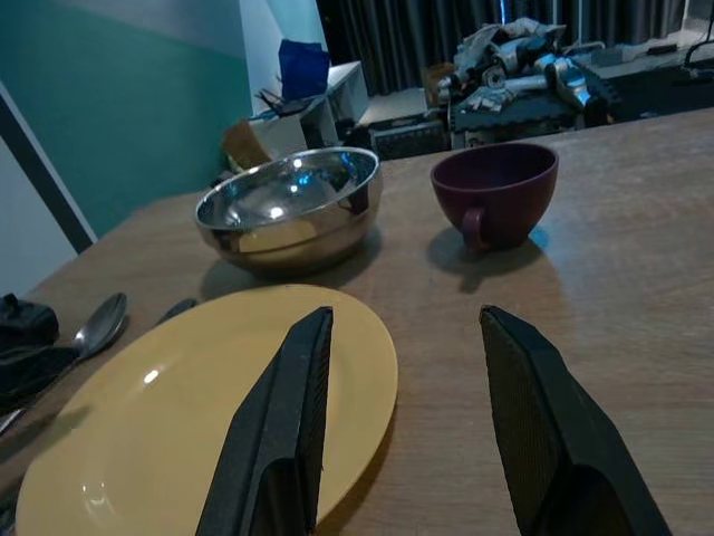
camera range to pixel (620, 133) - 51.5 centimetres
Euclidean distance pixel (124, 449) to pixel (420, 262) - 25.7 centimetres
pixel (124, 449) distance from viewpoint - 27.8 centimetres
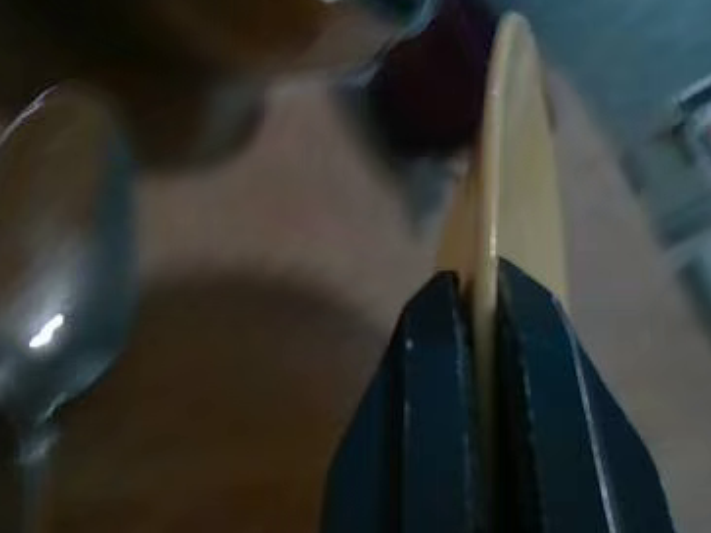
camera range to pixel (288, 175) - 28.3 centimetres
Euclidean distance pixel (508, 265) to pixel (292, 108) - 22.4 centimetres
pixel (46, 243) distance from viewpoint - 15.7 centimetres
